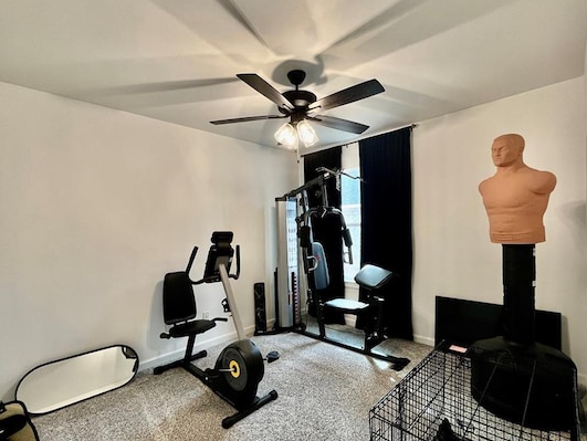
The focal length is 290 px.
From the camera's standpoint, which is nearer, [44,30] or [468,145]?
[44,30]

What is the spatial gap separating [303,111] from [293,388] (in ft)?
7.52

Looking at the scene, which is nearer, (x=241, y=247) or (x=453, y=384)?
(x=453, y=384)

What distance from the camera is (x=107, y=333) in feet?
8.93

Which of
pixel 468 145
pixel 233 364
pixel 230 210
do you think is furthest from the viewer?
pixel 230 210

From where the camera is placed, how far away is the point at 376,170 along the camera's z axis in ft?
12.2

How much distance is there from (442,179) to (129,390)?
3732mm

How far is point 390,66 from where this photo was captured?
7.40 ft

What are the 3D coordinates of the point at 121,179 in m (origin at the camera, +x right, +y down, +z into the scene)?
(-1.69, -0.39, 2.88)

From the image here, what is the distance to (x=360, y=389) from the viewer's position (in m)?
2.43

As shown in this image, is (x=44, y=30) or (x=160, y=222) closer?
(x=44, y=30)

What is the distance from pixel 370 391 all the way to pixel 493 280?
1664 mm

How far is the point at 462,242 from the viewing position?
10.2ft

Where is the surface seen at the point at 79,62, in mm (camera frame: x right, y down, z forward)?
(-1487, -1088, 2071)

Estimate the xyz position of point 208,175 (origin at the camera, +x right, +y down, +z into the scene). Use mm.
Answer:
(-1035, -539, 3576)

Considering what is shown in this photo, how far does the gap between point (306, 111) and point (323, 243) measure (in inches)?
92.4

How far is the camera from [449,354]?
274cm

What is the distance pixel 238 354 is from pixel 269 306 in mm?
1886

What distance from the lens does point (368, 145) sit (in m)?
3.81

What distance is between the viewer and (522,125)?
2.78 metres

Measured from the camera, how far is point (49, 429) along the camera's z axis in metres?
2.01

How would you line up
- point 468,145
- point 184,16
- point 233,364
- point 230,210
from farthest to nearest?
point 230,210, point 468,145, point 233,364, point 184,16

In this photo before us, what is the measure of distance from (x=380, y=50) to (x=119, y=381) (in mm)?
3465
